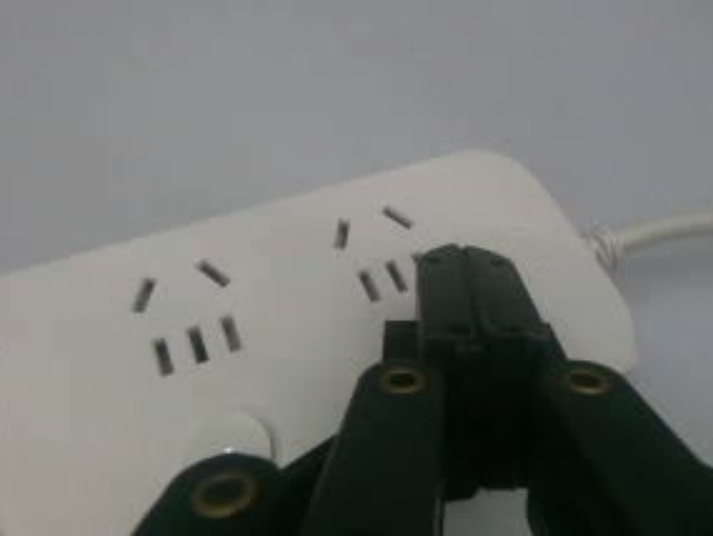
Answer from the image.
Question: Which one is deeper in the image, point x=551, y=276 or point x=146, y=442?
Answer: point x=551, y=276

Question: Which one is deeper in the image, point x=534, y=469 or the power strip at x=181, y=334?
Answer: the power strip at x=181, y=334

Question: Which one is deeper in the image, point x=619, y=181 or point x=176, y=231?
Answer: point x=619, y=181

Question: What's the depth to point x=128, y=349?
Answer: Somewhere near 10.8 centimeters.

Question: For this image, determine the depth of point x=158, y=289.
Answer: 11.5 centimeters or so.

